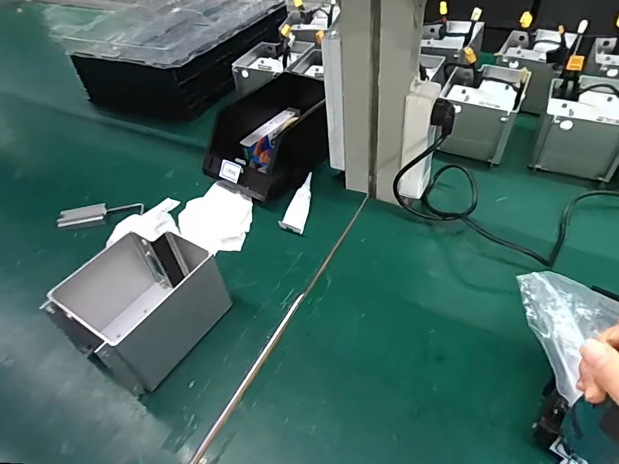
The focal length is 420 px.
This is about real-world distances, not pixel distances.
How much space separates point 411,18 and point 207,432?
51.9 centimetres

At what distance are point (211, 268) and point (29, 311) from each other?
313 millimetres

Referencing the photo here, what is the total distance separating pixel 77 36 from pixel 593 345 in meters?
0.979

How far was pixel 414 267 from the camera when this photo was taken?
1.982ft

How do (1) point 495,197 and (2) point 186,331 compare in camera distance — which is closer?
(2) point 186,331

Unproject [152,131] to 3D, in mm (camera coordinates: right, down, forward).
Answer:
(-337, -216, 906)

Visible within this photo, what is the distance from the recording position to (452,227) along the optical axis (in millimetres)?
638

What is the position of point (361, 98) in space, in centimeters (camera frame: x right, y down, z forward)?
(7.3, -18.9, 59.7)

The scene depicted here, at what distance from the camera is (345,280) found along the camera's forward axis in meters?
0.586

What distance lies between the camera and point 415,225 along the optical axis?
2.133 feet

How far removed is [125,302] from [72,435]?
6.53 inches

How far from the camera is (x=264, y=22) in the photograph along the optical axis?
1.051 metres

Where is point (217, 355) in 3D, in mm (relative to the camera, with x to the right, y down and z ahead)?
(-113, 151, 515)

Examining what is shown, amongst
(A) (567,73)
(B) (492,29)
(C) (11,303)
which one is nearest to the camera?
(C) (11,303)

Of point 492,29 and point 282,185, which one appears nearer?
point 282,185

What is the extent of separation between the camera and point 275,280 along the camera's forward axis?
589 millimetres

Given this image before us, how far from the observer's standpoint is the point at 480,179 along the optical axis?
0.712m

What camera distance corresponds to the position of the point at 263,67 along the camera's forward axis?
2.825 feet

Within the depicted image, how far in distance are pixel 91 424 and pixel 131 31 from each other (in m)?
0.926

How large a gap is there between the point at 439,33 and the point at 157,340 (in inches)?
33.46

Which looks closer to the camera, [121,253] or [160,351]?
[160,351]

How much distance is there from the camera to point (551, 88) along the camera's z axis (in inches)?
28.56

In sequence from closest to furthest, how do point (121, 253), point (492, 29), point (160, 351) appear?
point (160, 351)
point (121, 253)
point (492, 29)
